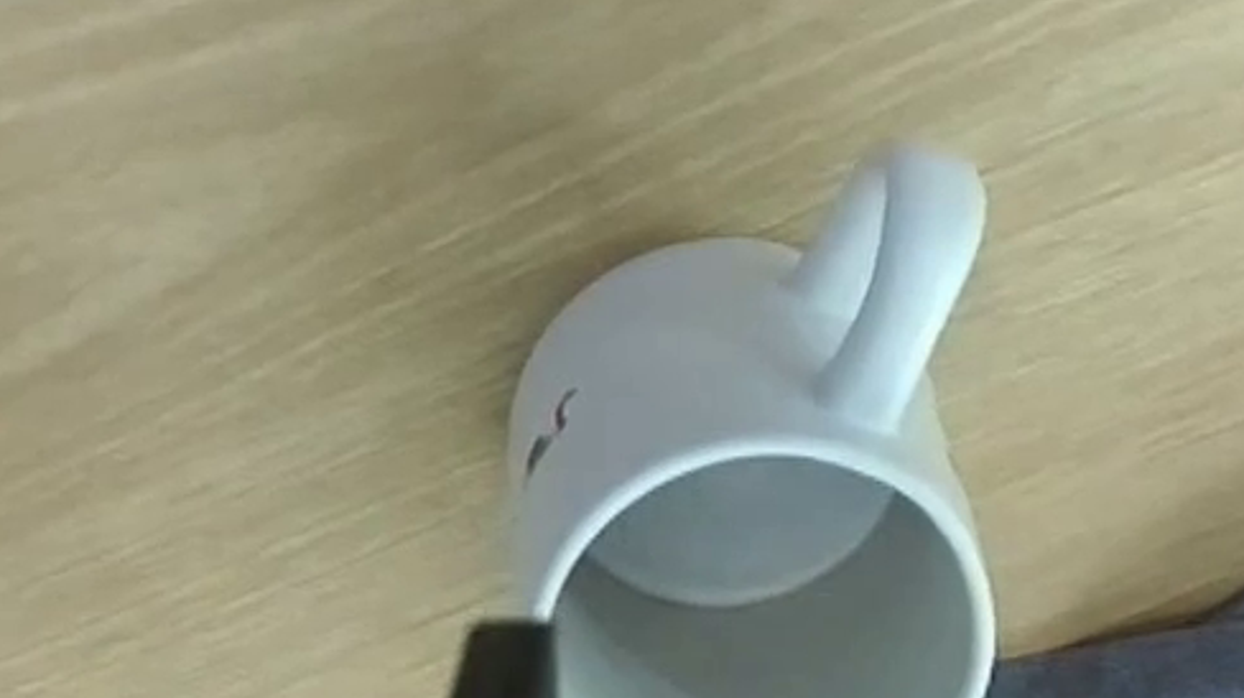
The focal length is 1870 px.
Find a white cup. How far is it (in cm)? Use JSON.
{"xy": [743, 528], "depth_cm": 44.6}
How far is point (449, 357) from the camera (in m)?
0.429
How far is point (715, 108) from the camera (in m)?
0.410
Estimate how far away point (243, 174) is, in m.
0.409
